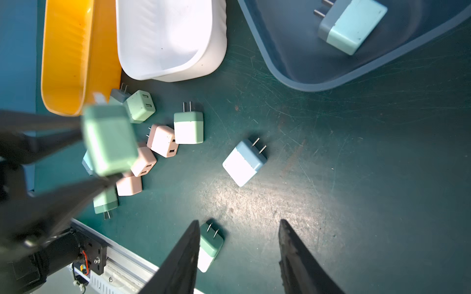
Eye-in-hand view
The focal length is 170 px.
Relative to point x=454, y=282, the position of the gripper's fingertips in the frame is higher.
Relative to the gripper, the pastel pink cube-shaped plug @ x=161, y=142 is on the left.
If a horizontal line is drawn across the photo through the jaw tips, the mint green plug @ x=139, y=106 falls above it.
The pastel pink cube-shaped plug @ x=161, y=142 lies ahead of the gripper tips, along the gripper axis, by 7 in.
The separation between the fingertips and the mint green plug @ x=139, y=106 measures 11 in.
